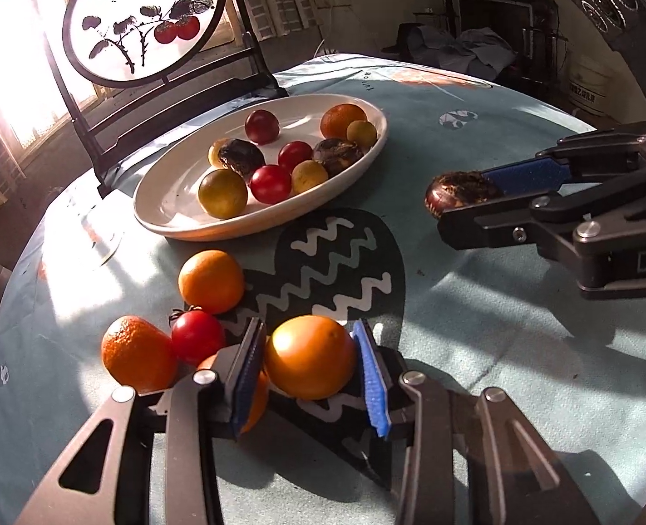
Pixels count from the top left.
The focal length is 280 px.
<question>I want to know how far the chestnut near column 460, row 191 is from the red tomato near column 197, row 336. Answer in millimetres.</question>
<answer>My estimate is 145 millimetres.</answer>
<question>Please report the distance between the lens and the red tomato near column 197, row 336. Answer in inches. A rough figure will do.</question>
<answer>About 5 inches.</answer>
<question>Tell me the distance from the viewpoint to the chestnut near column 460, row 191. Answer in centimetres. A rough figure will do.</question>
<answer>11 centimetres, roughly.</answer>
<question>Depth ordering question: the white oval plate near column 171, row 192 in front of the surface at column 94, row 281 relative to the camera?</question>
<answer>no</answer>
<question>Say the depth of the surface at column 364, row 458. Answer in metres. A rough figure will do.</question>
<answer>0.10 metres, roughly.</answer>
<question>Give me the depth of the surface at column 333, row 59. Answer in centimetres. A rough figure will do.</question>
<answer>That's 56 centimetres.</answer>
